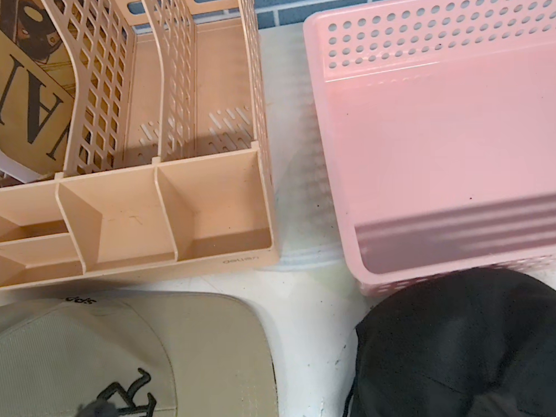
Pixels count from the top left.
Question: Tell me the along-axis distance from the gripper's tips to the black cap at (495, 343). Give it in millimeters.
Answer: ~98 mm

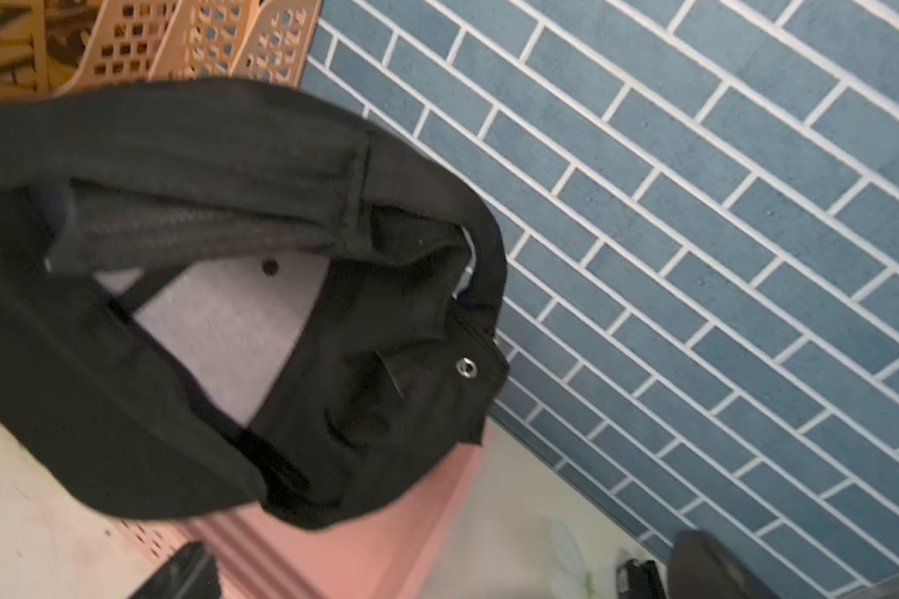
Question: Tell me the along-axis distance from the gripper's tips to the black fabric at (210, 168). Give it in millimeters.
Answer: ~85 mm

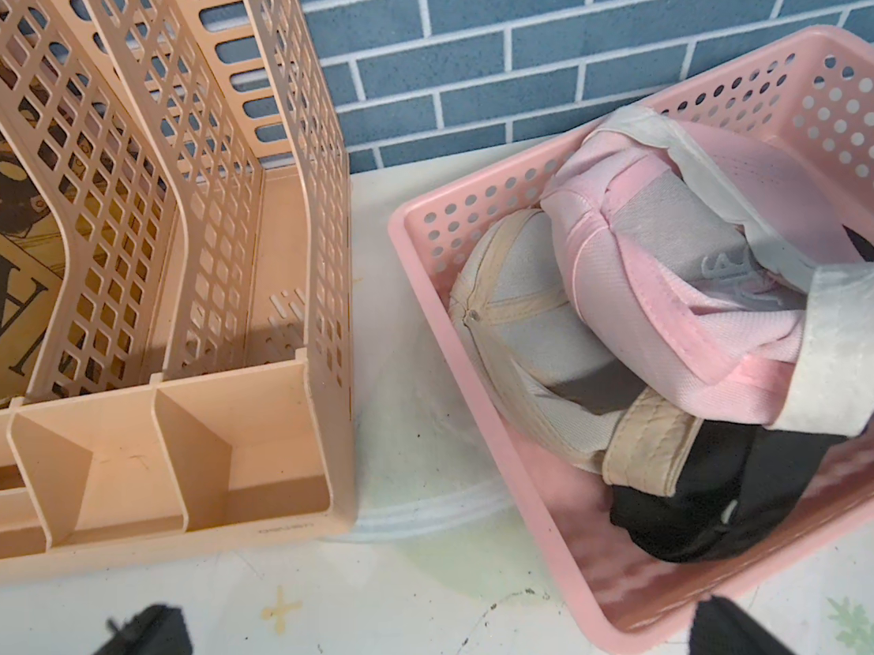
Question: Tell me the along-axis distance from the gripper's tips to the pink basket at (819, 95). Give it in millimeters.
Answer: ~344 mm

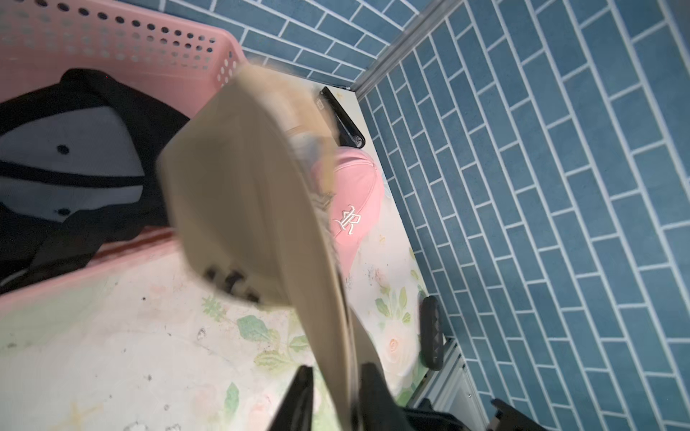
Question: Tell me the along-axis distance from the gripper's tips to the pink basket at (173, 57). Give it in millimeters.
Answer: ~336 mm

